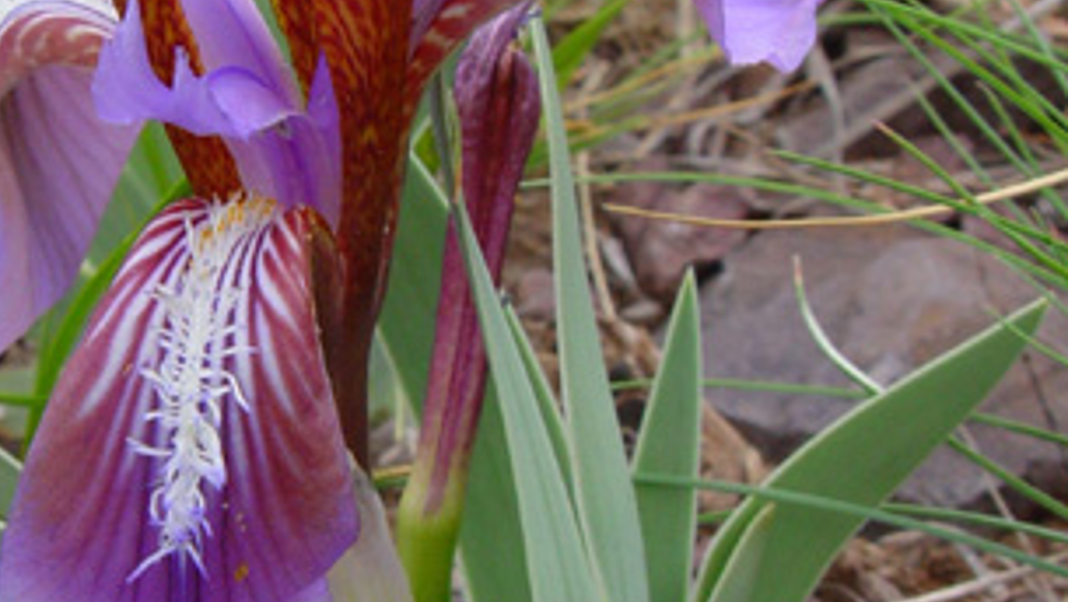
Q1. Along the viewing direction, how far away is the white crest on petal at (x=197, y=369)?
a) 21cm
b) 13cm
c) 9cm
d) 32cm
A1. a)

